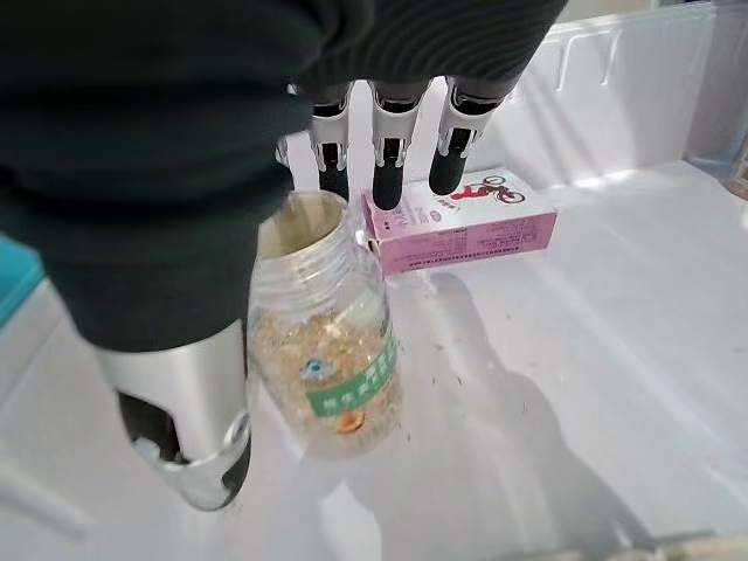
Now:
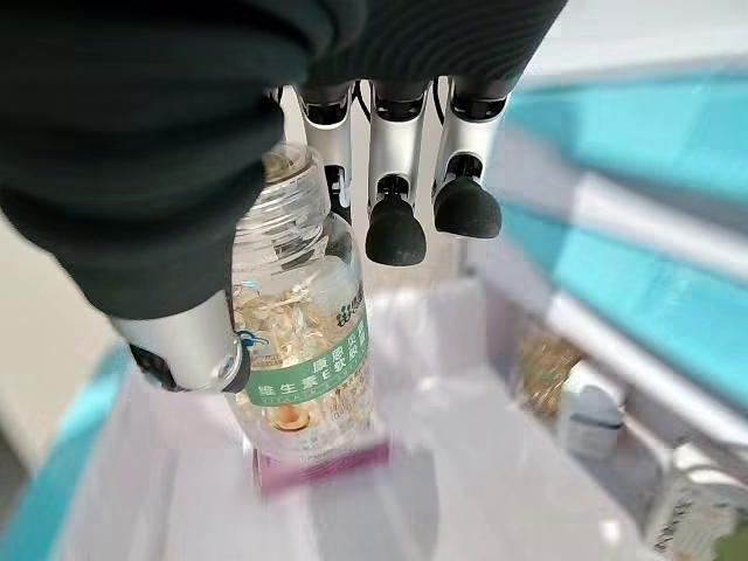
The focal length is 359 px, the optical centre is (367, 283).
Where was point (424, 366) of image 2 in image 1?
[591, 160]
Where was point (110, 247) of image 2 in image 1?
on the gripper
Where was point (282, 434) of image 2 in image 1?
moved
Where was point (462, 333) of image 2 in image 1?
[657, 107]
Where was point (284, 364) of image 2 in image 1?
moved
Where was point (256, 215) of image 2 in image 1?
moved
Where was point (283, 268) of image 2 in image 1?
moved
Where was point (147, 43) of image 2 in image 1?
on the gripper
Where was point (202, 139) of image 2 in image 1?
on the gripper
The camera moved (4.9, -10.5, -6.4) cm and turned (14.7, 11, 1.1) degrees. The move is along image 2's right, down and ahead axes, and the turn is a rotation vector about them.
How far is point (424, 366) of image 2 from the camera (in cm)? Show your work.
Same point in image 1: (591, 160)
Lens distortion: small
Without the rotation = (591, 160) rotated by (-14.7, -11, -1.1) degrees = (495, 260)
Parallax in y = 260 - 366 = -106 px
Pixels from centre = 260 - 283 = -23 px
Depth = (focal length * move down - pixels from centre * move ahead) / parallax = (359 * (-10.5) - (-23) * (-6.4)) / (-106) = (-3769.5 - 147.2) / (-106) = -3916.7 / (-106) = 36.9 cm
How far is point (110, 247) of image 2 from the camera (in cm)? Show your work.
Same point in image 1: it moves with the camera, so can't triangulate
Estimated depth ~ 4.4 cm
